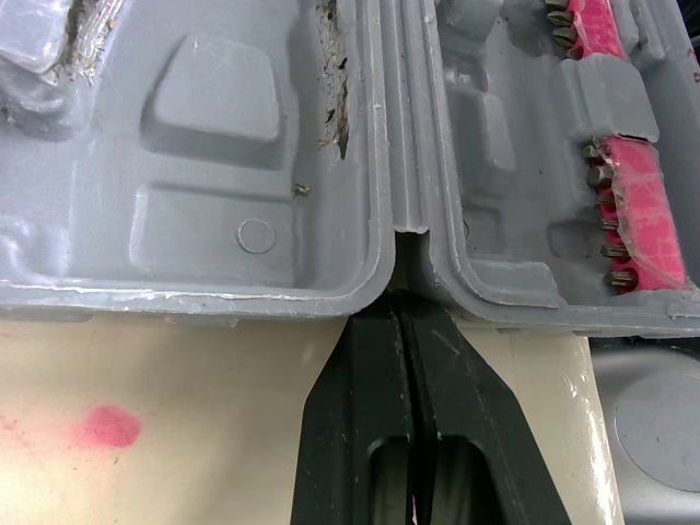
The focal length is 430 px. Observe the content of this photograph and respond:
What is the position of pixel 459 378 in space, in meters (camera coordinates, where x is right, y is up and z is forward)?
(0.016, -0.017, 0.065)

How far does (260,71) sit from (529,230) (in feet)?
0.268

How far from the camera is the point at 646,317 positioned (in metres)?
0.105

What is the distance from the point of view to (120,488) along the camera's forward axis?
8.4 cm

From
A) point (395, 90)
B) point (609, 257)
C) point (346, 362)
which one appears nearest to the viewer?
point (346, 362)

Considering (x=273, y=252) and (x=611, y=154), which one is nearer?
(x=273, y=252)

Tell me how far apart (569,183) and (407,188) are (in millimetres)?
67

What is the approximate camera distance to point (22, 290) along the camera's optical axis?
0.204 ft

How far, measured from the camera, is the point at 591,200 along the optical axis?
12.6cm

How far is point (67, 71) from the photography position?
0.082 m

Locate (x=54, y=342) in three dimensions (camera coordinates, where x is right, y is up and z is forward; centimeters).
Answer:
(-6.0, -1.6, 8.5)

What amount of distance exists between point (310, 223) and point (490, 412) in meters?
0.054

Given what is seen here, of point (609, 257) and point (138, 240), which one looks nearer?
point (138, 240)

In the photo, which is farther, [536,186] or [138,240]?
[536,186]

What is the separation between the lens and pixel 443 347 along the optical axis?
0.070m

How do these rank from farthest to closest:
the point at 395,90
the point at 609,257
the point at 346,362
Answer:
the point at 609,257 > the point at 395,90 > the point at 346,362

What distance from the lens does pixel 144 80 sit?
93 millimetres

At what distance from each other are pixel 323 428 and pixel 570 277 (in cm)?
9.1

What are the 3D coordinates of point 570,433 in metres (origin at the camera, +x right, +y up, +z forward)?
(0.059, -0.046, 0.116)

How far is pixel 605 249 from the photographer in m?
0.122

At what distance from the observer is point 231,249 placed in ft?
0.298
